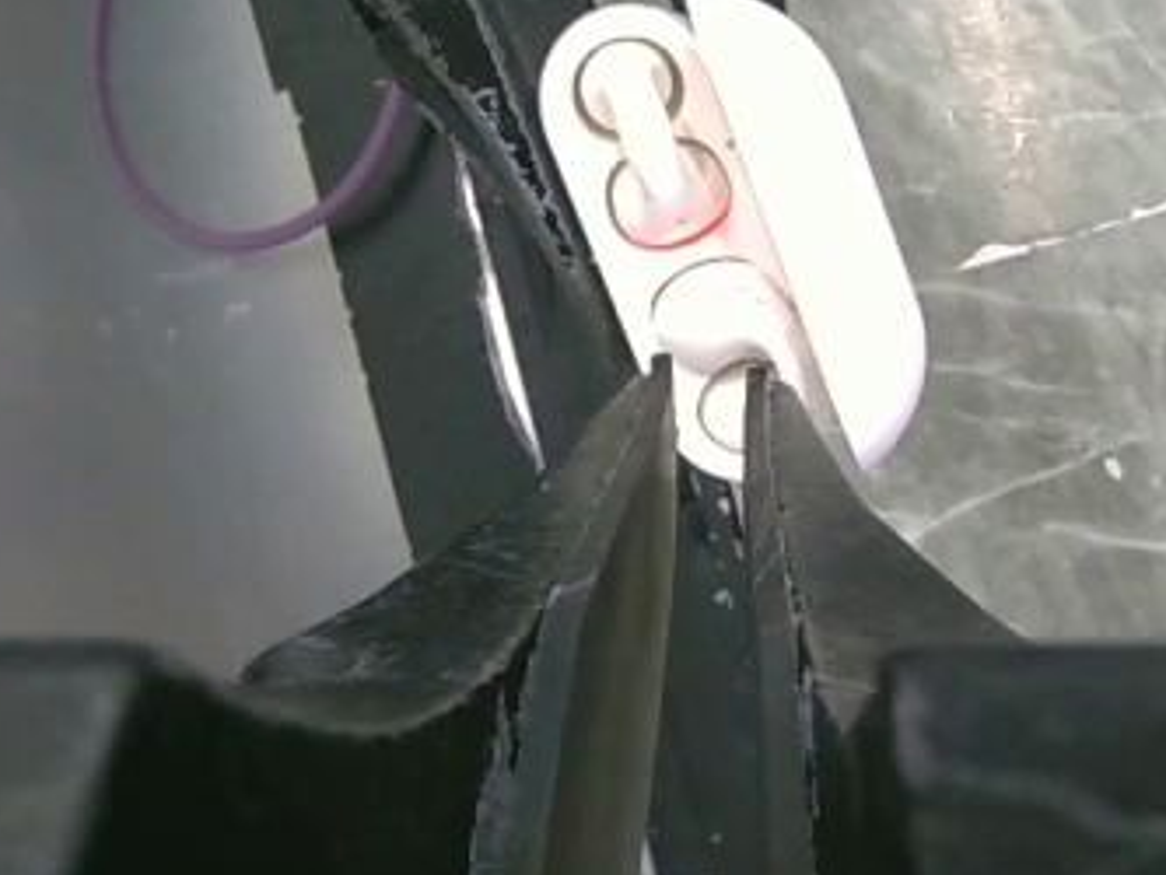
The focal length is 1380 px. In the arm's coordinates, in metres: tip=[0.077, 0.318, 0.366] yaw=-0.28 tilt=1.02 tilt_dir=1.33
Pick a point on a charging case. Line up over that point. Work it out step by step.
Charging case: pixel (782, 211)
Going straight down, the gripper lands at: (737, 413)
Gap right in the image ~ 0.007 m
Gap up in the image ~ 0.026 m
Image right, in the arm's axes = (cos(yaw), sin(yaw)) = (cos(-0.28), sin(-0.28)) = (0.961, -0.276)
Image up, in the arm's axes = (-sin(yaw), cos(yaw)) = (0.276, 0.961)
Move = gap right * image right + gap up * image up = 0.007 * (0.961, -0.276) + 0.026 * (0.276, 0.961) = (0.014, 0.023) m
New position = tip + move = (0.077, 0.318) + (0.014, 0.023) = (0.091, 0.341) m
Length of the move = sqrt(0.014**2 + 0.023**2) = 0.027 m
Already lined up (within 0.02 m)? 0.027 >= 0.02, so no
